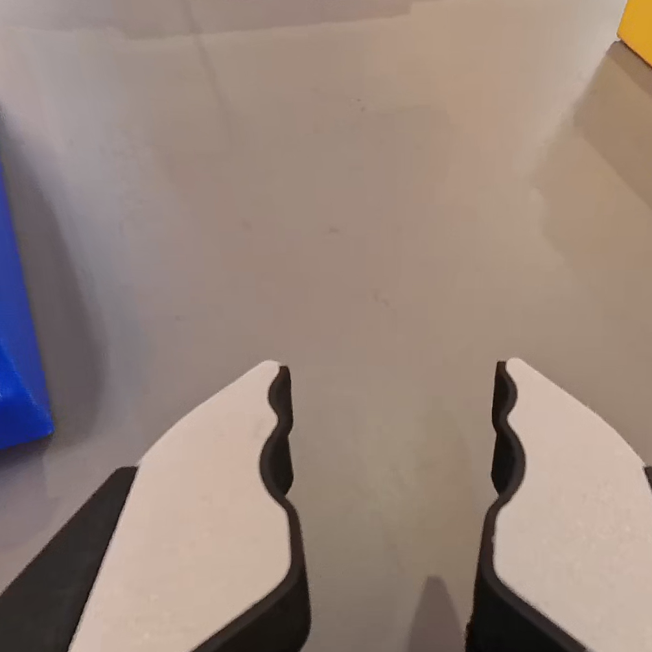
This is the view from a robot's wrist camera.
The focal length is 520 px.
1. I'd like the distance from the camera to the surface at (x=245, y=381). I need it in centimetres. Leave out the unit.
11.8
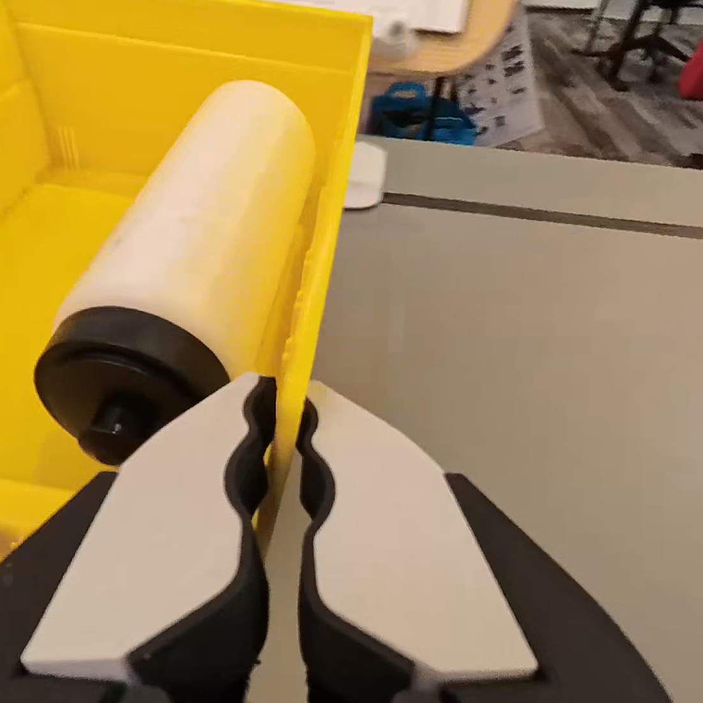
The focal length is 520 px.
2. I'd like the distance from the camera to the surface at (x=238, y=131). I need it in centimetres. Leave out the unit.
24.0
